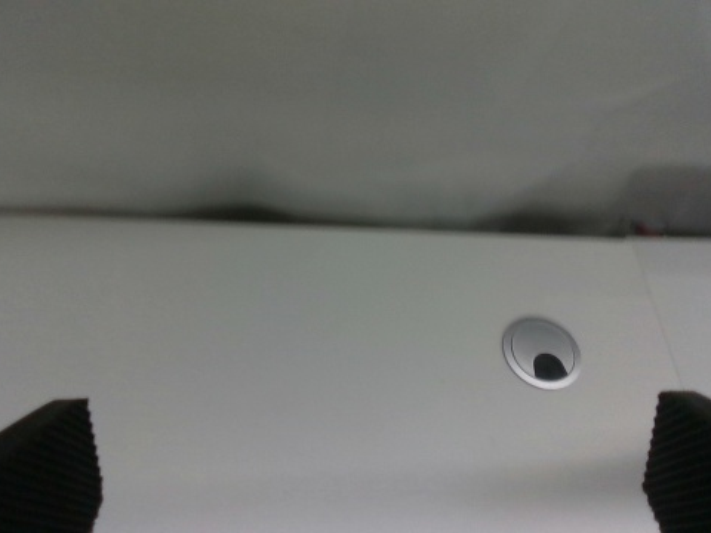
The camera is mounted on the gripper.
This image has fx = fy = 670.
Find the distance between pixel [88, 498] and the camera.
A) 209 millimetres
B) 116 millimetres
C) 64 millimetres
B

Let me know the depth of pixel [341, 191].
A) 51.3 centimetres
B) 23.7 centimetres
A

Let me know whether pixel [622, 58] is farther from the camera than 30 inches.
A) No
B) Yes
A

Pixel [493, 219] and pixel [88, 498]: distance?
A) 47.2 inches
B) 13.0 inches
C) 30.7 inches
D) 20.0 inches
D

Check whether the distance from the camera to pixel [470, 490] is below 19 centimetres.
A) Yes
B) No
B

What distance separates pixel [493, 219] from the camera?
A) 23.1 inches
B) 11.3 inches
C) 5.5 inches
A

